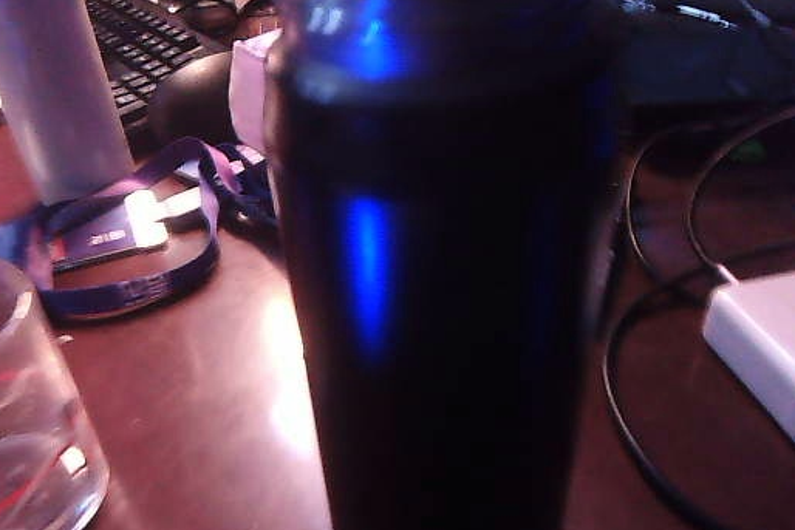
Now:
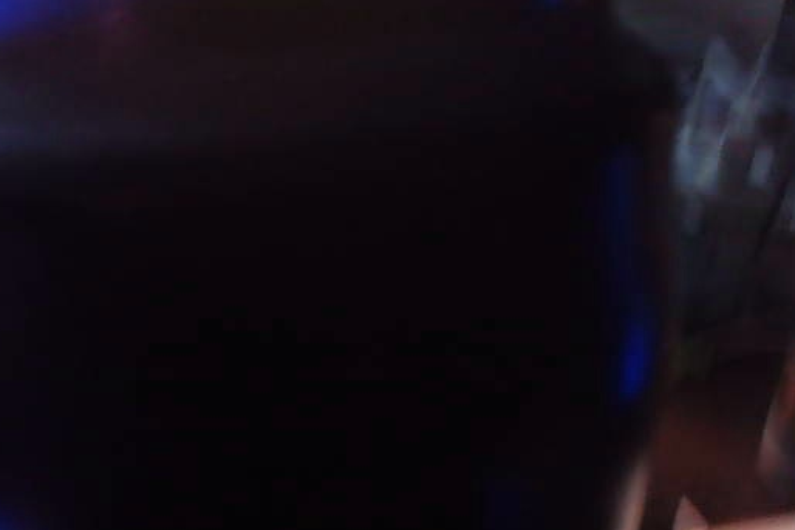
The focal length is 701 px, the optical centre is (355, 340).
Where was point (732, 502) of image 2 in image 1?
[772, 263]
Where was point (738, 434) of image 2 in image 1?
[785, 210]
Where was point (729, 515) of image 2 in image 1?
[768, 273]
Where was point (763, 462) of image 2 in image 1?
out of view
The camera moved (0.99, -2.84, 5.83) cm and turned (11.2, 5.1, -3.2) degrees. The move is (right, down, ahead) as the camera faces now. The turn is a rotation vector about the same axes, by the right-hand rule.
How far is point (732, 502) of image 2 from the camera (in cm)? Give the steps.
In image 1: (772, 263)
Lens distortion: small
Corrected for the turn = (772, 263) rotated by (-11.2, -5.1, 3.2) degrees = (691, 422)
Disparity in y = 422 - 502 = -80 px
Pixels from centre = 422 - 340 = 82 px
Depth = (focal length * move down - pixels from centre * move ahead) / disparity = (701 * (-2.84) - 82 * 5.83) / (-80) = (-1990.84 - 478.06) / (-80) = -2468.9 / (-80) = 30.9 cm
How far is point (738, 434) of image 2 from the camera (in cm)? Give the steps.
In image 1: (785, 210)
Lens distortion: small
Corrected for the turn = (785, 210) rotated by (-11.2, -5.1, 3.2) degrees = (701, 372)
Disparity in y = 372 - 434 = -62 px
Pixels from centre = 372 - 340 = 32 px
Depth = (focal length * move down - pixels from centre * move ahead) / disparity = (701 * (-2.84) - 32 * 5.83) / (-62) = (-1990.84 - 186.56) / (-62) = -2177.4 / (-62) = 35.1 cm
